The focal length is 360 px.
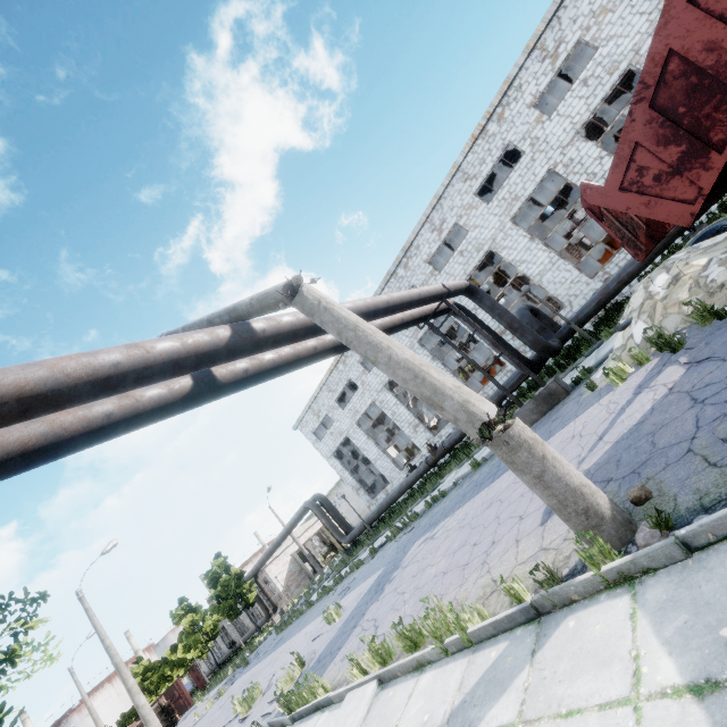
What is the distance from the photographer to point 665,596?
101 inches

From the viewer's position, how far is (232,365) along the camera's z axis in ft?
21.0

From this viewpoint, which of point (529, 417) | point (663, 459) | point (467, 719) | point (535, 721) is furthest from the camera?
point (529, 417)

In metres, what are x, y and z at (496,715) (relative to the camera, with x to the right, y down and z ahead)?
(1.08, 2.86, 2.95)

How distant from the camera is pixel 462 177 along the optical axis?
2025cm

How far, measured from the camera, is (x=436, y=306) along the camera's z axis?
13414 millimetres

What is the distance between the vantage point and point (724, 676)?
190 cm

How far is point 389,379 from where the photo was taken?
26.6 m

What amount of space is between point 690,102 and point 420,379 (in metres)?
5.58

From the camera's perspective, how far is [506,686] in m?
3.13

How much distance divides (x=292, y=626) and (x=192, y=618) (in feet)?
105

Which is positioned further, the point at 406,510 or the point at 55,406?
the point at 406,510

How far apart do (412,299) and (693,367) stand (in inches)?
250

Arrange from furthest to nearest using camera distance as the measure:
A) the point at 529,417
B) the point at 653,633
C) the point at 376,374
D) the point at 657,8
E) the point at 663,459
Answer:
the point at 376,374 > the point at 657,8 > the point at 529,417 > the point at 663,459 > the point at 653,633

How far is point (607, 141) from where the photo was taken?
30.4 metres

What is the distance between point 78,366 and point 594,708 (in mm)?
5321

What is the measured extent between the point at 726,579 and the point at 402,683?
4.07m

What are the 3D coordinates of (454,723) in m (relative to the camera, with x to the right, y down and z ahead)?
(0.83, 3.25, 3.28)

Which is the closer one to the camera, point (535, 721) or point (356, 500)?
point (535, 721)

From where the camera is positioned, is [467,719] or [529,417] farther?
[529,417]

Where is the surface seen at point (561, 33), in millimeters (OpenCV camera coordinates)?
(8964, -14922, 16438)

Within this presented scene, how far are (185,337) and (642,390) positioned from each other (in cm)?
729

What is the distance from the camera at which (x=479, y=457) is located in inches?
591
